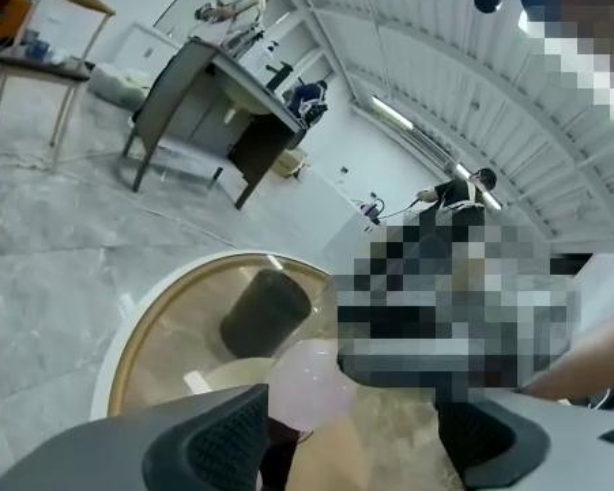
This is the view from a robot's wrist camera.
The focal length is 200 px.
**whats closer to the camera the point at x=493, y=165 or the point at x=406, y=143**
From the camera's viewpoint, the closer of the point at x=493, y=165 and the point at x=406, y=143 is the point at x=493, y=165.

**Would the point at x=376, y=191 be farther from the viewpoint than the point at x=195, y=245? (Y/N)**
Y

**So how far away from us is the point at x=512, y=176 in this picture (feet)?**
The camera's distance to the point at x=512, y=176 comes out to 8.0 ft.

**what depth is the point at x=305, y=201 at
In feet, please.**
The depth of the point at x=305, y=201 is 7.5 ft.

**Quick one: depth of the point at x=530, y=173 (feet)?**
From the viewpoint of this photo, the point at x=530, y=173 is 6.6 ft away.

